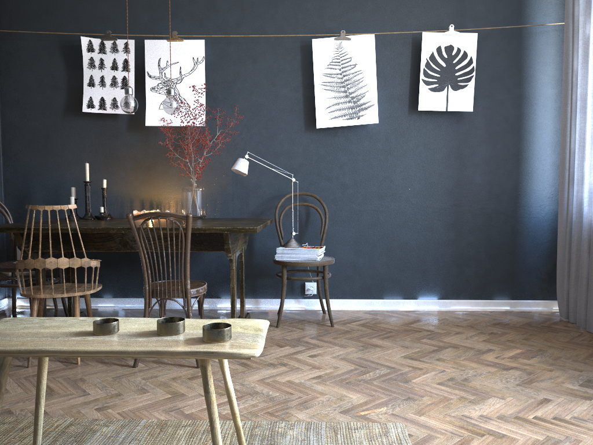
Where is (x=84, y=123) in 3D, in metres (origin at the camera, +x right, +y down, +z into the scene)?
(-1.66, -0.84, 4.03)

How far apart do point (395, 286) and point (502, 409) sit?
1.90 metres

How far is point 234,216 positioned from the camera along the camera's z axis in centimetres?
404

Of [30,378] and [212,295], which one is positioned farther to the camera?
[212,295]

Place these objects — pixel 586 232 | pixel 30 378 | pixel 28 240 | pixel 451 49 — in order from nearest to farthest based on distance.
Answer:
pixel 30 378 → pixel 28 240 → pixel 586 232 → pixel 451 49

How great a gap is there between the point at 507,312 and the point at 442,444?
2338 millimetres

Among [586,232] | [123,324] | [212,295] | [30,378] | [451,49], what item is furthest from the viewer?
[212,295]

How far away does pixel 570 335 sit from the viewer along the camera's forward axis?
10.8ft

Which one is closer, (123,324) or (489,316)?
(123,324)

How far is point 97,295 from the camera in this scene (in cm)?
412

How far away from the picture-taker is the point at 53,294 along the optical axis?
272cm

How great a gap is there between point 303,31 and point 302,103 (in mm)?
540

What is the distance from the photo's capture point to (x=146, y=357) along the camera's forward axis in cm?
123

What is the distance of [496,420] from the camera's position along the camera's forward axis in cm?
204

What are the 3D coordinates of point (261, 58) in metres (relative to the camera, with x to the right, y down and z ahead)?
(-0.27, -1.32, 3.94)

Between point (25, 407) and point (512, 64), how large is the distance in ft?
12.5

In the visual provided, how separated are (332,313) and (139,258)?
62.5 inches

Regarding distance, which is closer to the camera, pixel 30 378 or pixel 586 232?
pixel 30 378

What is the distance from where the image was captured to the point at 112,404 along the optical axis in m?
2.22

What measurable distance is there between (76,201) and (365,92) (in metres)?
2.29

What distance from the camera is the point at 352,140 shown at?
3959mm

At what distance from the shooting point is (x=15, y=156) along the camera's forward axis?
407 centimetres

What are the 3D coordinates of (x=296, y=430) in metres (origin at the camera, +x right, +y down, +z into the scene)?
(0.00, 0.76, 1.96)
